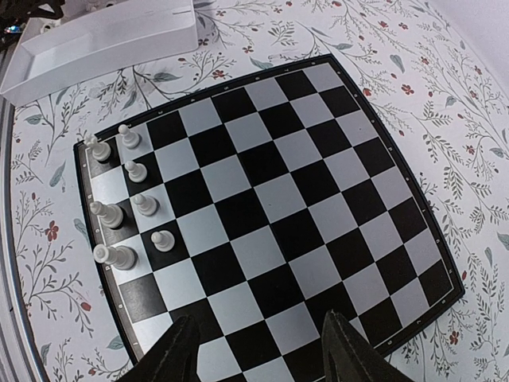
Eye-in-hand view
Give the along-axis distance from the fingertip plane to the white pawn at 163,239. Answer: Roughly 0.09 m.
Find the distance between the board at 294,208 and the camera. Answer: About 0.21 m from the camera.
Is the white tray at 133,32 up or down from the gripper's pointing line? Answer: In the end effector's frame, pointing straight at the white tray at 133,32 requires the gripper to move up.
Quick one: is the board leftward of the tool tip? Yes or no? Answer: No.
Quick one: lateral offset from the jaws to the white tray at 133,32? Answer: 0.16 m to the left, approximately.
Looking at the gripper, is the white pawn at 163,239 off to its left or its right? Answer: Left.
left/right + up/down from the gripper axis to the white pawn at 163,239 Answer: Move 0.07 m to the left and 0.02 m down.
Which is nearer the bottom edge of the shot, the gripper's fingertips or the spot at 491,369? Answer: The spot at 491,369 is closer to the bottom edge than the gripper's fingertips.
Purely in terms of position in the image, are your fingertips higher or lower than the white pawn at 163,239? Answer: In the image, the fingertips appear lower than the white pawn at 163,239.
